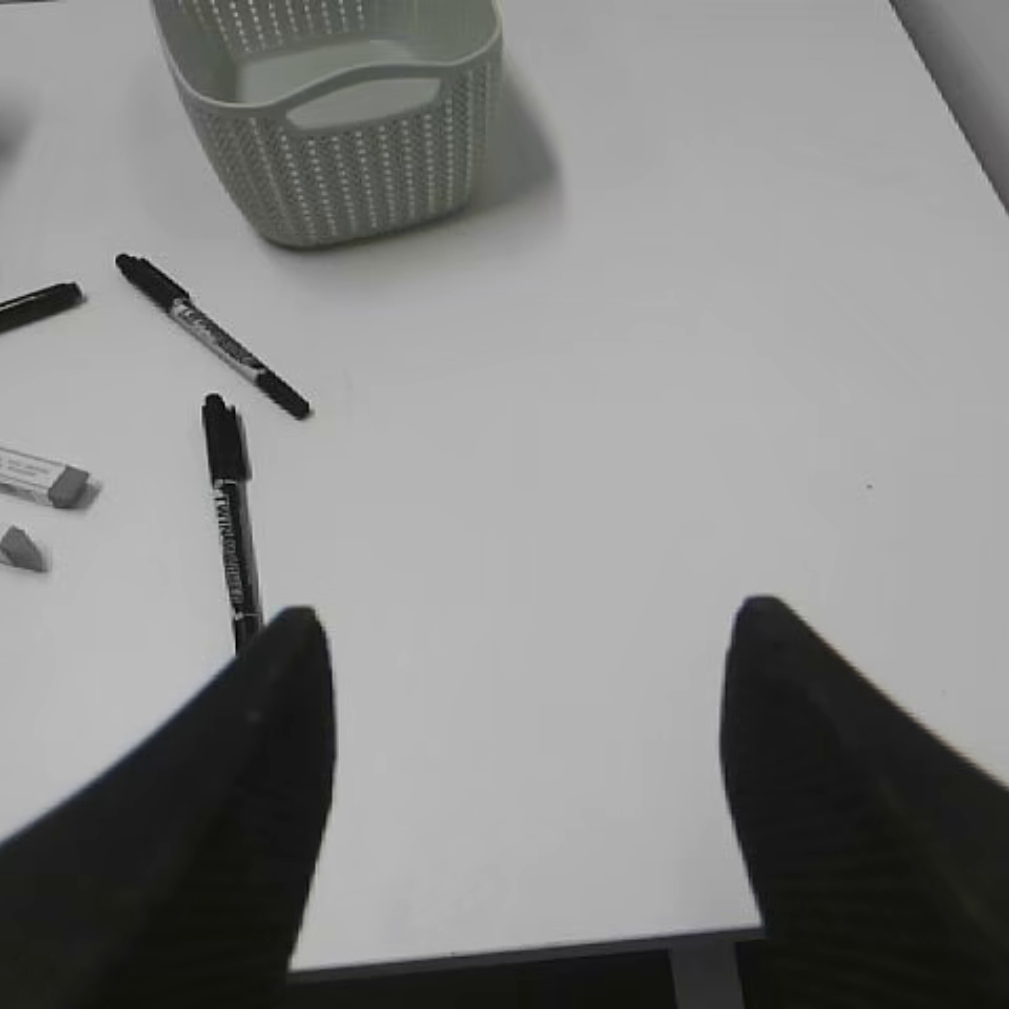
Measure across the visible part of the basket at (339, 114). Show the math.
True size ≈ 13.3 cm
Edge pixels: (194, 124), (490, 124)
Size in the image = 490 - 194 = 296 px
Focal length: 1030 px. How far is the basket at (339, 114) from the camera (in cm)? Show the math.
Depth = focal length × true size / size in the image = 1030 × 13.3 / 296 = 46.3 cm
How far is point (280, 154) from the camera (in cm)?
45.8
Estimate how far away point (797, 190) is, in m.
0.534
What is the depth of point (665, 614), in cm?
38.7
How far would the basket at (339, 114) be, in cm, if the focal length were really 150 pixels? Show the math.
Depth = focal length × true size / size in the image = 150 × 13.3 / 296 = 6.7 cm
